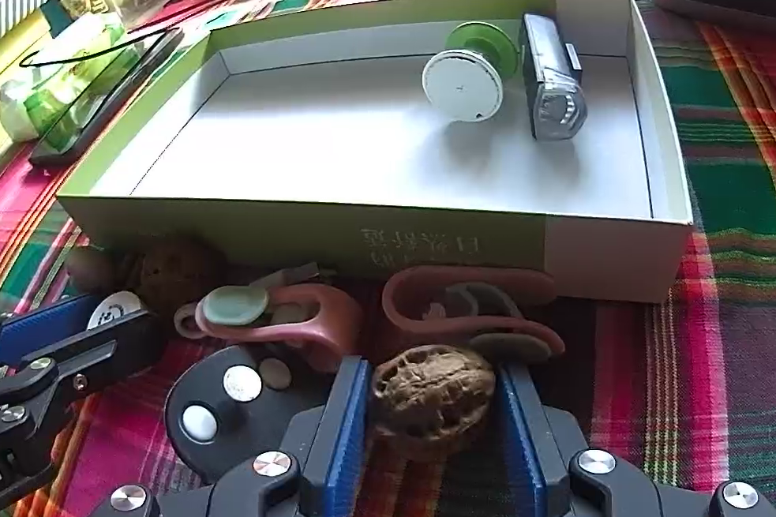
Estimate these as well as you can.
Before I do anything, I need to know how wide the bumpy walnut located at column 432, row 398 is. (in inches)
The bumpy walnut located at column 432, row 398: about 1.1 inches.
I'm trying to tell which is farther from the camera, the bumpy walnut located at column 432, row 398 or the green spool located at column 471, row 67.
The more distant is the green spool.
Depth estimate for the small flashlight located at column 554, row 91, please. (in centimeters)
16.4 centimeters.
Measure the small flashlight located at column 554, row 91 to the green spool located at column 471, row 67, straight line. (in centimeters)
Around 3.3 centimeters, point to point.
